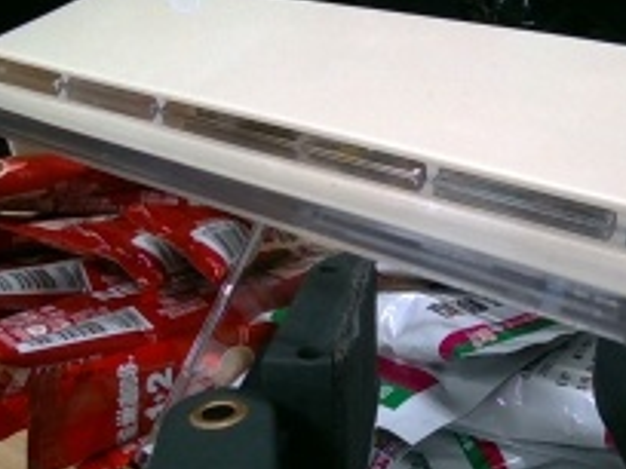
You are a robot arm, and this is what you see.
- How far does pixel 112,387 lie from the point of view of this shot?
- Close to 158mm.
- What's the z-distance of pixel 78,289 from the camera?
- Somewhere near 204mm.
- How far off is pixel 550,81 from whoever took this picture?
- 160mm.
